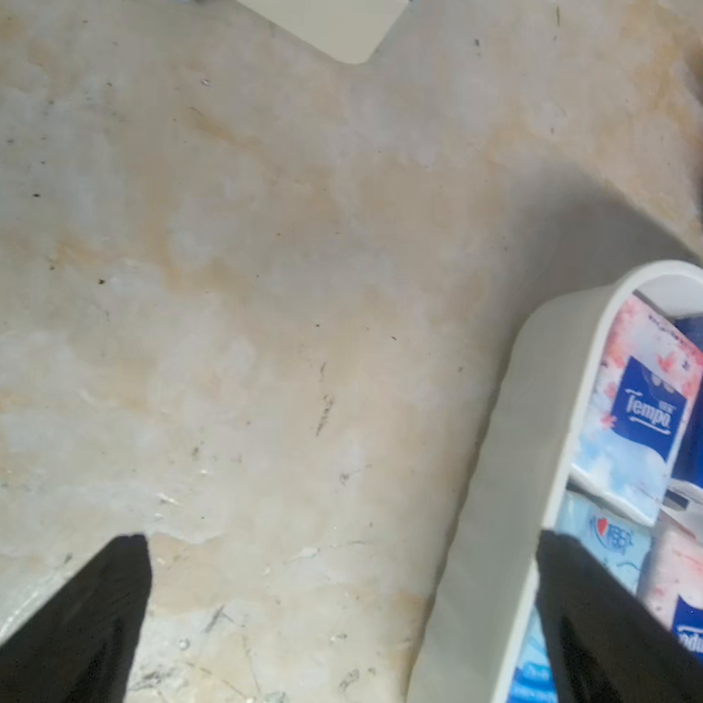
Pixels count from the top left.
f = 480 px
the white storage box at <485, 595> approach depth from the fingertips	0.050 m
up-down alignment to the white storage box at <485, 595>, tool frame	0.091 m down
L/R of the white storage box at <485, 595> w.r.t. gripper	right
